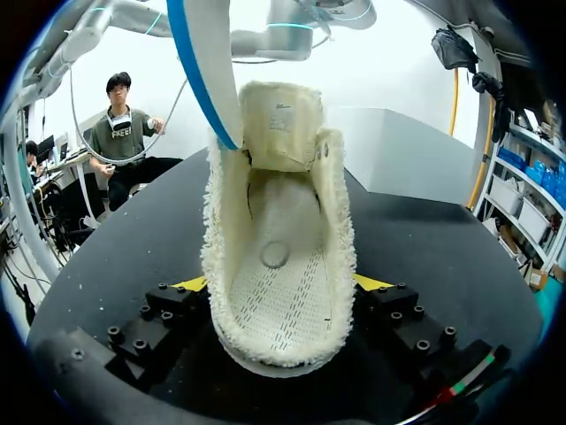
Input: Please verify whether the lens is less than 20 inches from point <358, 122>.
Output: Yep.
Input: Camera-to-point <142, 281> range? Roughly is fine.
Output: 4 inches.
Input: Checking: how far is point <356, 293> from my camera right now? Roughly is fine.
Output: 3 inches.
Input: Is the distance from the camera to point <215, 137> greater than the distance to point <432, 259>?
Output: Nope.
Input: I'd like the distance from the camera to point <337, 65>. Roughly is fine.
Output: 42 inches.
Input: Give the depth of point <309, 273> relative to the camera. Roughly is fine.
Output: 5 inches.
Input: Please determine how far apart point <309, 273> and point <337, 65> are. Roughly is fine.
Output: 60 inches.
